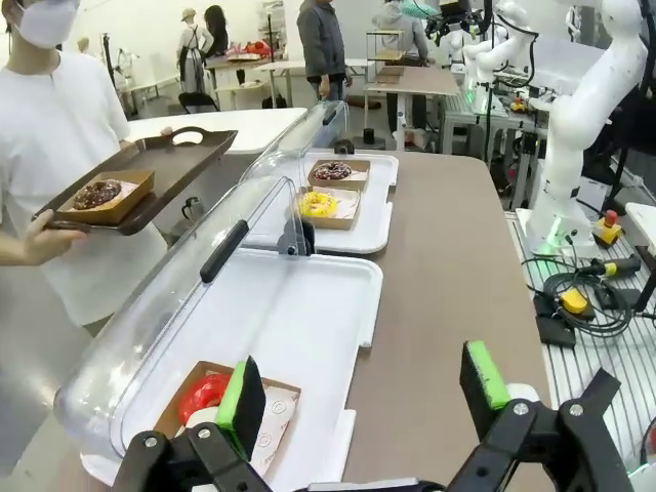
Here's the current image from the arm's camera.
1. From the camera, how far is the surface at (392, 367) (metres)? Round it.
Roughly 0.47 metres from the viewpoint.
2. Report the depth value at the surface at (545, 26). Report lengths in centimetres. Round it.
Roughly 277 centimetres.
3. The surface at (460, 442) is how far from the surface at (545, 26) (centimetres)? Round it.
My estimate is 401 centimetres.
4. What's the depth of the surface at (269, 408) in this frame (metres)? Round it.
It's 0.41 metres away.
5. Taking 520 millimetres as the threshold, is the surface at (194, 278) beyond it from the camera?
no
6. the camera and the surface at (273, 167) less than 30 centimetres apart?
no
